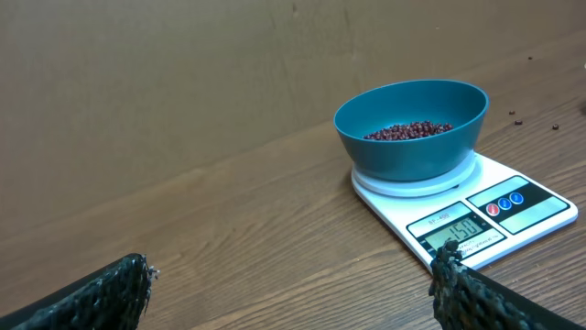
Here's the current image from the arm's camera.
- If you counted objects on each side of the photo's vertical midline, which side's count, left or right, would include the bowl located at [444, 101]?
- right
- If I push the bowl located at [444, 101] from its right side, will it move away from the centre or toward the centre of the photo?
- toward the centre
